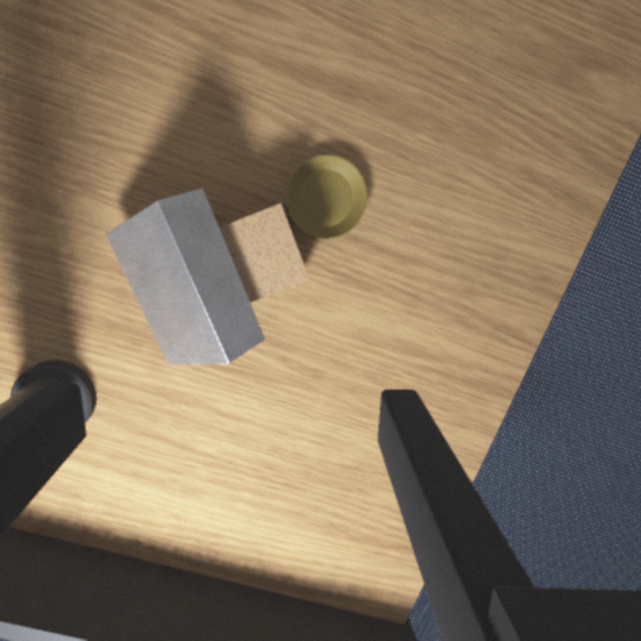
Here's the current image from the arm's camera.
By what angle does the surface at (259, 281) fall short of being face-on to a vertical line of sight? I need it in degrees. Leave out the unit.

0

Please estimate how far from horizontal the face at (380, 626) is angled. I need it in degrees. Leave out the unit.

89

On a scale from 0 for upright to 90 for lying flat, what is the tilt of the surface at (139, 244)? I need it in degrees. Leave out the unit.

43

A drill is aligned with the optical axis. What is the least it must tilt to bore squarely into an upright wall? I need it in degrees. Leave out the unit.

75

